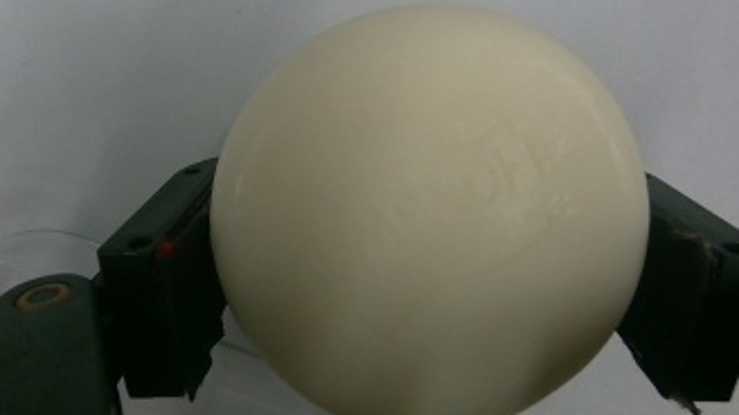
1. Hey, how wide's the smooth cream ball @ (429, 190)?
6.7 centimeters
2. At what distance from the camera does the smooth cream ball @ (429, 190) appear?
6.7 centimeters
